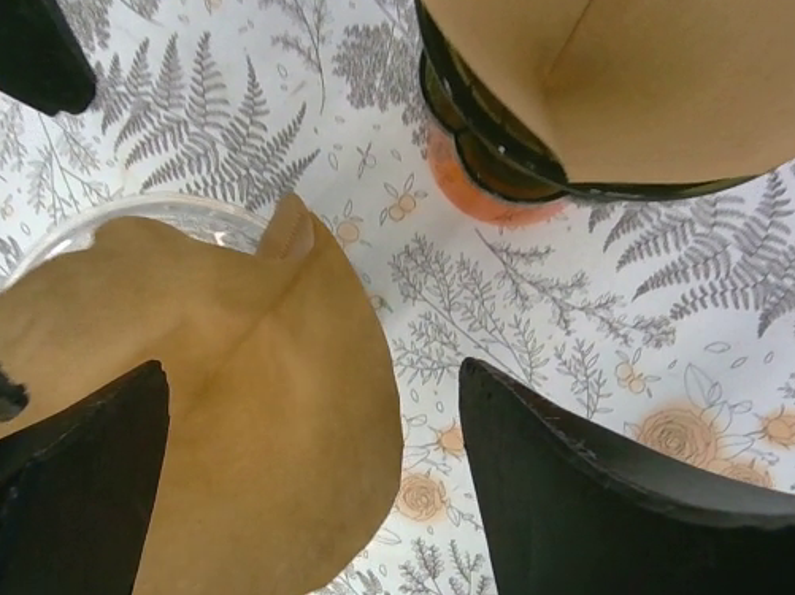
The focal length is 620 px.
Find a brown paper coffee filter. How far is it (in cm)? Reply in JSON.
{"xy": [284, 449], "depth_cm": 13.8}
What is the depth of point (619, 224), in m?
0.335
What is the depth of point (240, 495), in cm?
14.0
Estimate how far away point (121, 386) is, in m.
0.121
